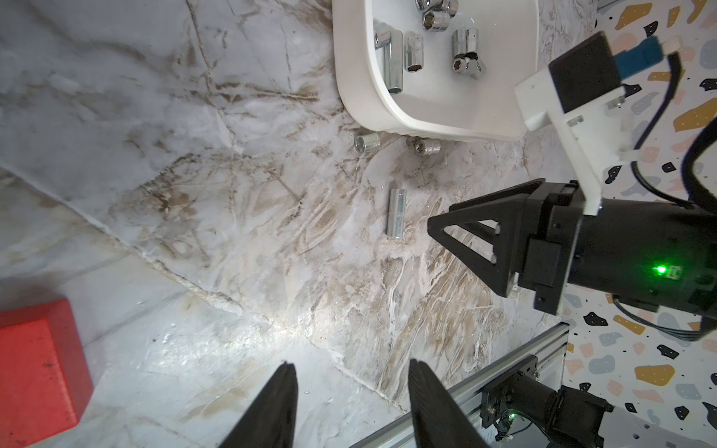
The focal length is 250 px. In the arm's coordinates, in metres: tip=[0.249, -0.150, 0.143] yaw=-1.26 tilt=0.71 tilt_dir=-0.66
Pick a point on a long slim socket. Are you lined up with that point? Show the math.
Long slim socket: at (394, 49)
Where the gripper would land if lowered straight down: (260, 288)
Error right in the image ≈ 0.126 m
Error up in the image ≈ 0.198 m
Image right, in the arm's axes = (cos(yaw), sin(yaw)) = (cos(-1.26), sin(-1.26)) = (0.306, -0.952)
Image up, in the arm's axes = (-sin(yaw), cos(yaw)) = (0.952, 0.306)
Move = error right × image right + error up × image up = 0.126 × (0.306, -0.952) + 0.198 × (0.952, 0.306) = (0.227, -0.059) m
Target = tip + move = (0.249, -0.150) + (0.227, -0.059) = (0.476, -0.209) m
Distance to move = √(0.227² + (-0.059)²) = 0.235 m
Lined up (within 0.02 m)? 0.235 ≥ 0.02, so no
